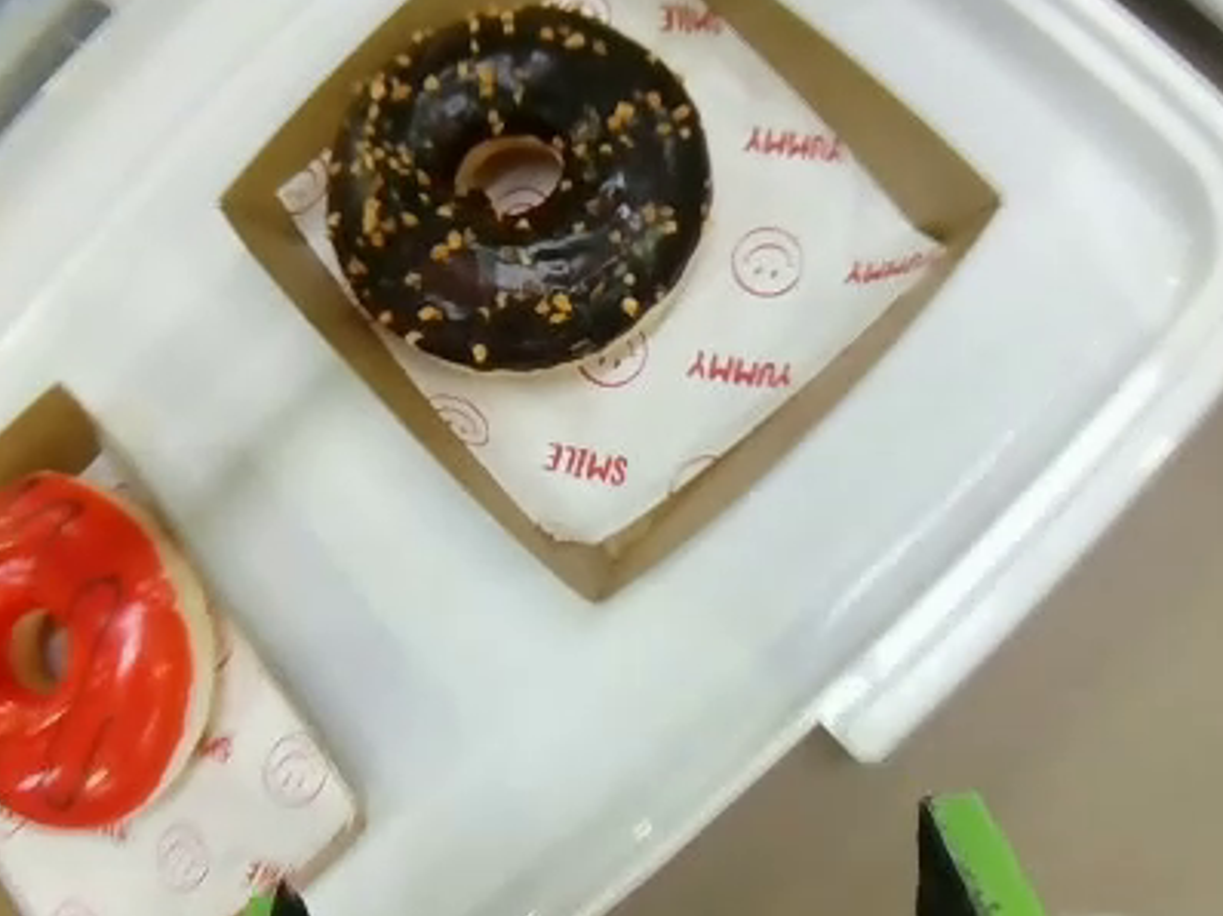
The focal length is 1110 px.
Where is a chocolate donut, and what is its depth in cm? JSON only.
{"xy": [493, 290], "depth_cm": 24.5}
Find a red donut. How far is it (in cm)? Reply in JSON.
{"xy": [62, 647], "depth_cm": 27.0}
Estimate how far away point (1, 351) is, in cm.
31.2
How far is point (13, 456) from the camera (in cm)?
28.1
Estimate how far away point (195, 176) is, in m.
0.30
